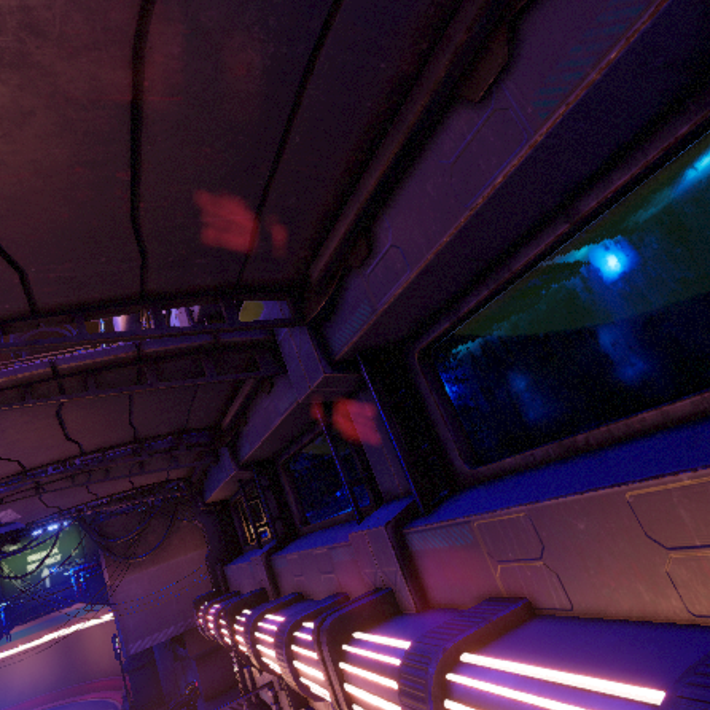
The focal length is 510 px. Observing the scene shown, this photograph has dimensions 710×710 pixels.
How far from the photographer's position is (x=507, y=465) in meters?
4.18

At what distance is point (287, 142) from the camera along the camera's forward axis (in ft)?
10.3

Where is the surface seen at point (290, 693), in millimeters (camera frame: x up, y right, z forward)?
(-5562, -1119, 8572)

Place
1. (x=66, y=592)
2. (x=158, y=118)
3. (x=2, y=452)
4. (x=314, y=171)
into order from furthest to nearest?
1. (x=66, y=592)
2. (x=2, y=452)
3. (x=314, y=171)
4. (x=158, y=118)

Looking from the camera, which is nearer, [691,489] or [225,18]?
[225,18]

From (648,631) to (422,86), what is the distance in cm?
302

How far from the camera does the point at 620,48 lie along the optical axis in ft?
7.35

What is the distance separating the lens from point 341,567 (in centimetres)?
616

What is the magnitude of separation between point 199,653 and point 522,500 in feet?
92.4

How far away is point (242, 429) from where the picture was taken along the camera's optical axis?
867cm

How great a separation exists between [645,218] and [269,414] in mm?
5347

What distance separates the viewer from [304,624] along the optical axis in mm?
5714

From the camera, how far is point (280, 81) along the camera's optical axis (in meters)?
2.69

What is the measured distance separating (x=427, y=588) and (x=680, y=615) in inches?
89.6

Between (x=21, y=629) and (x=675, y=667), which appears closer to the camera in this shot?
(x=675, y=667)

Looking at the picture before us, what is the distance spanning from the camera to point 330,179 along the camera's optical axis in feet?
11.7

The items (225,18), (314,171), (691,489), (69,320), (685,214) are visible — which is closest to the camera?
(225,18)

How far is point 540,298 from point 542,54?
5.47 feet

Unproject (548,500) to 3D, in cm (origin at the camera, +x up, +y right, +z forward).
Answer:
(-85, 111, 318)

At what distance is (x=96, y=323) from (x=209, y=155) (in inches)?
3150

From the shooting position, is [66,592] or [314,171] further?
[66,592]

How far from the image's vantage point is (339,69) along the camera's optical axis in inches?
108

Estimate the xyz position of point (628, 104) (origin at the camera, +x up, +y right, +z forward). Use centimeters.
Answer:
(120, 128, 254)
